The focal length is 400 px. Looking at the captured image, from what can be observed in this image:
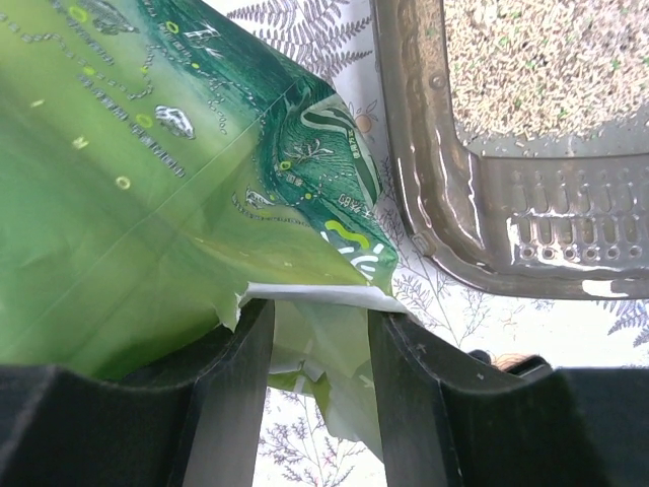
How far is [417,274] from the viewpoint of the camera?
0.287 meters

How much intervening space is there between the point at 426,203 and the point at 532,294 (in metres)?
0.074

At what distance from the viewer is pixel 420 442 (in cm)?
7.0

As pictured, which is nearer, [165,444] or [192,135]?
[165,444]

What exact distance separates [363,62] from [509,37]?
0.094 metres

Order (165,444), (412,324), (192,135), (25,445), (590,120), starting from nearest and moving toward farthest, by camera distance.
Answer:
(25,445) < (165,444) < (412,324) < (192,135) < (590,120)

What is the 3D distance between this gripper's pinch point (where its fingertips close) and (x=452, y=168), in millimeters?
94

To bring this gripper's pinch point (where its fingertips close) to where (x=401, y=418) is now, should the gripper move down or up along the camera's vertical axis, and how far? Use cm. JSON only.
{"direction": "down", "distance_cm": 1.8}

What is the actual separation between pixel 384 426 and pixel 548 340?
225 millimetres

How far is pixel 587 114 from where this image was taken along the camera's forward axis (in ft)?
0.841

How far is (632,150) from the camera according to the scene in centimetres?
26.0

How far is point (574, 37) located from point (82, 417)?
0.303 meters

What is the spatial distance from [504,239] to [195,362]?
16.4cm

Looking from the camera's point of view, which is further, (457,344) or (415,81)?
(457,344)

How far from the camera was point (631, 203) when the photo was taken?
19.5 centimetres

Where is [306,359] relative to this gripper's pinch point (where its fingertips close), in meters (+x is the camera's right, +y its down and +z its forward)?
(-0.005, 0.023, 0.002)

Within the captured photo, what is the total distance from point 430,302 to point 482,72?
0.525 feet

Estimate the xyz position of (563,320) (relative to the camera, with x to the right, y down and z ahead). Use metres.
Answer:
(0.169, 0.051, 0.279)

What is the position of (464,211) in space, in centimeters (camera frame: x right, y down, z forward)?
(6.8, -1.8, 19.3)

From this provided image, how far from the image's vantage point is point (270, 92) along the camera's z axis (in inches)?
7.03

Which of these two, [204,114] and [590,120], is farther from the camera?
[590,120]

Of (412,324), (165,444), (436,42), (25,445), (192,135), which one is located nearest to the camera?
(25,445)

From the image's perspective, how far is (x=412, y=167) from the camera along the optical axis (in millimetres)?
203

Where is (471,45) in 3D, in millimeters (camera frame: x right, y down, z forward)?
(96, -133, 259)

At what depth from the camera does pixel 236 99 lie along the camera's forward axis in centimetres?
16.0

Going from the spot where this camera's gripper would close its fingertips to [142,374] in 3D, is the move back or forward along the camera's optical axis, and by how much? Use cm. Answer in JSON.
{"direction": "back", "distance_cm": 7.6}

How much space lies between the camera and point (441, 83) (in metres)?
0.183
